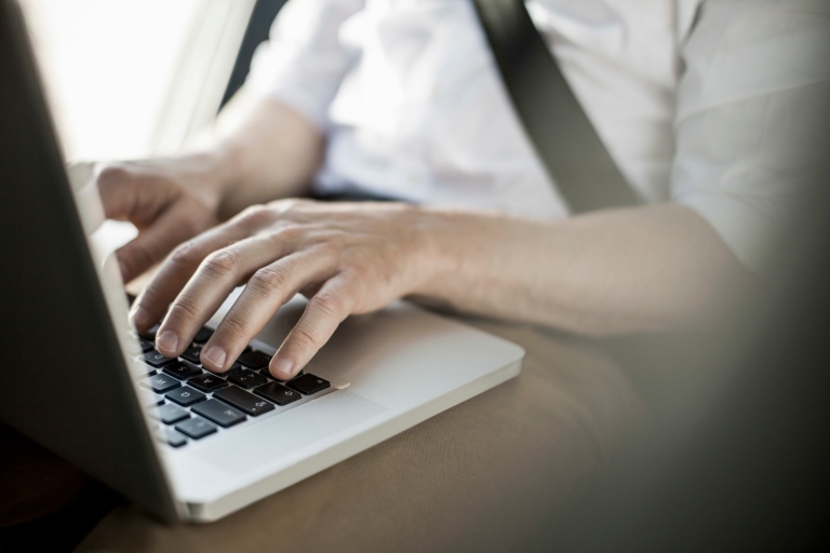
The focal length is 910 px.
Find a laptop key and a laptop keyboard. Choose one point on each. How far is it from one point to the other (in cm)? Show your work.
Laptop key: pixel (243, 401), depth ≈ 42.8 cm
Laptop keyboard: pixel (211, 392), depth ≈ 43.4 cm
Gap in the image plane ≈ 1.7 cm
Depth gap = 43.4 - 42.8 = 0.6 cm
Total distance = sqrt(gap in the image plane^2 + depth gap^2) = sqrt(1.7^2 + 0.6^2) = 1.8 cm
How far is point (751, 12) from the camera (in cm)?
58.2
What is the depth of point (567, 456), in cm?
50.4
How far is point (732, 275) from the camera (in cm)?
58.2
